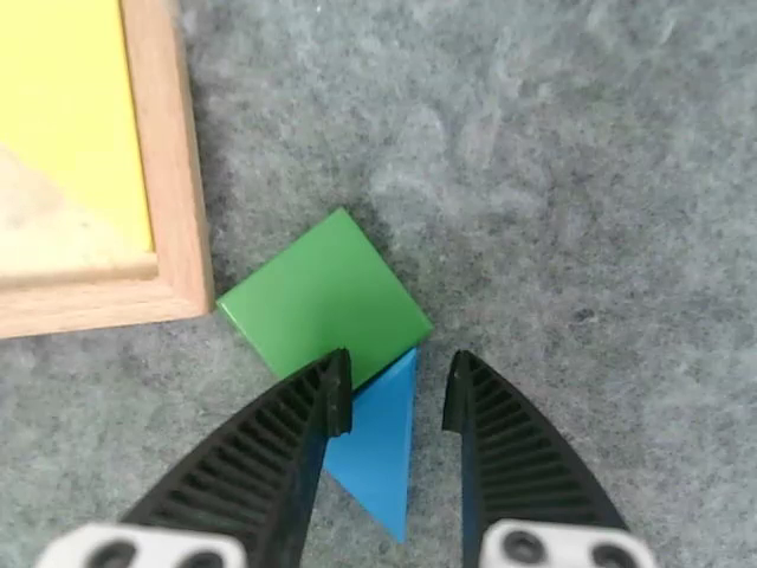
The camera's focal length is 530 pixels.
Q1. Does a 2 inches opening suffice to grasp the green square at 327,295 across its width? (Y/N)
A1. Y

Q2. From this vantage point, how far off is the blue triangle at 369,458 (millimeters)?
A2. 125 millimeters

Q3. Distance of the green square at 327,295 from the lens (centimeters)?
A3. 12.0 centimeters

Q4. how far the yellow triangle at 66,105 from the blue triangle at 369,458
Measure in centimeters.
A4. 10.1 centimeters

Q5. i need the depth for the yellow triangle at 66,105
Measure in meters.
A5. 0.111 meters

